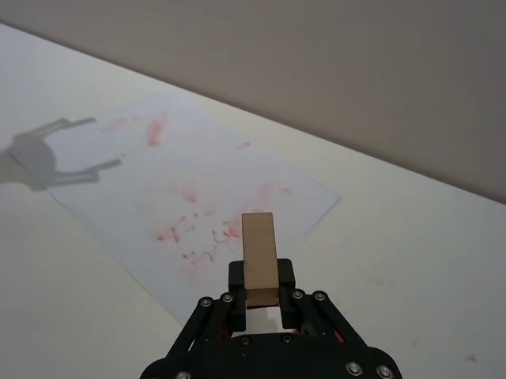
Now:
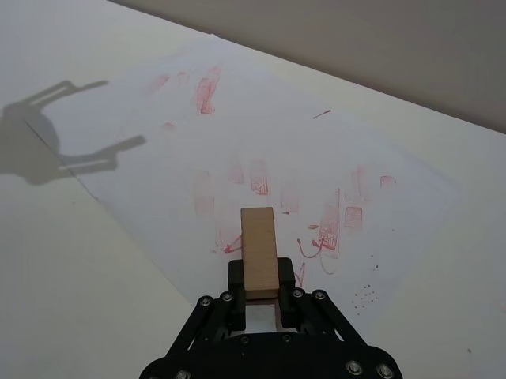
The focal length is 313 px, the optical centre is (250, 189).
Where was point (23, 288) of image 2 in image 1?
[13, 264]
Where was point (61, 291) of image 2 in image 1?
[42, 266]
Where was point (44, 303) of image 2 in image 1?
[29, 274]
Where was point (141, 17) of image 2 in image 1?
[121, 75]
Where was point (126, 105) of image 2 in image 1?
[103, 139]
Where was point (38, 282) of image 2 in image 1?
[25, 260]
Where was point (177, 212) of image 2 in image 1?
[135, 215]
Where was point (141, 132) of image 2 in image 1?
[112, 159]
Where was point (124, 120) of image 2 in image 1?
[100, 150]
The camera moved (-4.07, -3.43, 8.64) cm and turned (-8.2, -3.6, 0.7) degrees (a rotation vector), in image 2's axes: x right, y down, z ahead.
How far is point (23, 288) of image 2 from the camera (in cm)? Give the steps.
Same point in image 1: (13, 264)
Lens distortion: small
Without the rotation = (13, 264) rotated by (8.2, 3.6, -0.7) degrees = (48, 218)
Shift in y = 218 - 288 = -70 px
Pixels from centre = 218 - 189 = 29 px
Depth = (focal length × move down - pixels from centre × move ahead) / shift = (313 × (-3.43) - 29 × 8.64) / (-70) = (-1073.59 - 250.56) / (-70) = -1324.15 / (-70) = 18.9 cm
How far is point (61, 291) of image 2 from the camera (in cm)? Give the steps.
Same point in image 1: (42, 266)
Lens distortion: small
Without the rotation = (42, 266) rotated by (8.2, 3.6, -0.7) degrees = (74, 220)
Shift in y = 220 - 291 = -71 px
Pixels from centre = 220 - 189 = 31 px
Depth = (focal length × move down - pixels from centre × move ahead) / shift = (313 × (-3.43) - 31 × 8.64) / (-71) = (-1073.59 - 267.84) / (-71) = -1341.43 / (-71) = 18.9 cm
